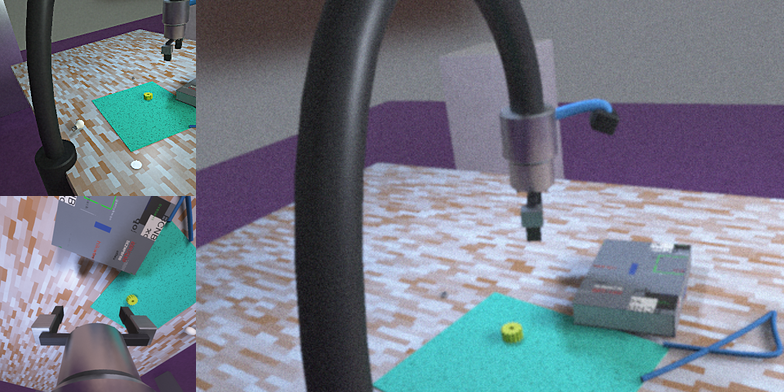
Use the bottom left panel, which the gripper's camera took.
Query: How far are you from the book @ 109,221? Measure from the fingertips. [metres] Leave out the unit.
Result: 0.152
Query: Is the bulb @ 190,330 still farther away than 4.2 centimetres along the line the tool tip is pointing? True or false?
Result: True
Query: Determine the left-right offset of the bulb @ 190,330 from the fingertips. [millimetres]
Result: 302 right
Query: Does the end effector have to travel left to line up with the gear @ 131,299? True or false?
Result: False
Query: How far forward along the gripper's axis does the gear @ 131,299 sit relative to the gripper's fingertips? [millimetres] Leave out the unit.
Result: 85
